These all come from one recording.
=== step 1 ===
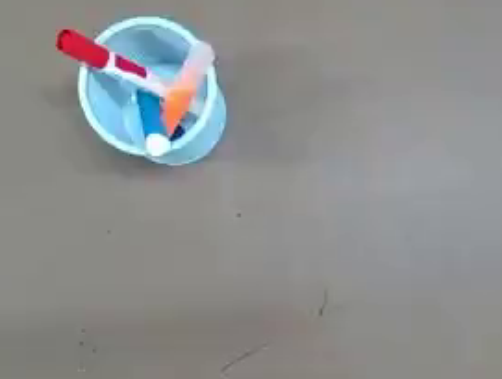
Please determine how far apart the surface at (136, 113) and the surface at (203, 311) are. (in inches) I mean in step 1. ~6.3 inches
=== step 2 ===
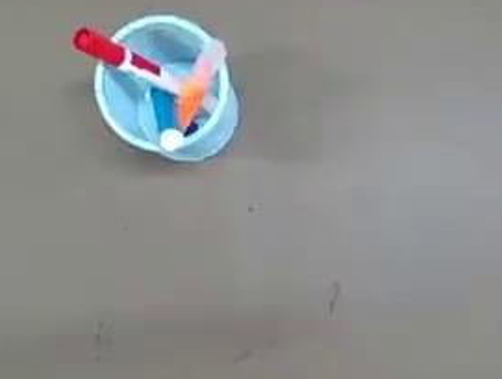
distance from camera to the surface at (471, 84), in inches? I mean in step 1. ~22.4 inches
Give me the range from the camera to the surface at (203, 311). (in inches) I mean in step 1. ~22.9 inches
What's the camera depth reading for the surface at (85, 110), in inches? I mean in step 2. ~24.2 inches
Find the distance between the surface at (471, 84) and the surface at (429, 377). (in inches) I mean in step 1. ~9.4 inches
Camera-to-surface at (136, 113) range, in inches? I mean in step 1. ~21.9 inches
